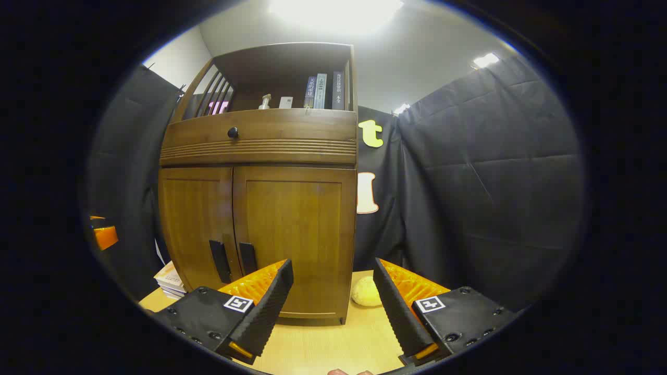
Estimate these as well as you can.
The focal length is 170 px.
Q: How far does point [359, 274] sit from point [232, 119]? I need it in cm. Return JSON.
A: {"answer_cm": 98.8}
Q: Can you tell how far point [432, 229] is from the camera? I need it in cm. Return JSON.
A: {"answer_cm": 84.2}
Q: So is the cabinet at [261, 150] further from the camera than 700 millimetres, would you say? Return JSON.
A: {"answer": false}
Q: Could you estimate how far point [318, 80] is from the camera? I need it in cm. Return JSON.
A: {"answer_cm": 48.0}
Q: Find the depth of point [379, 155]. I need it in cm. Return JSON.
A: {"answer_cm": 118.1}
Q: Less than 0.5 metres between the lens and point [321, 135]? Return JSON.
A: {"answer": true}
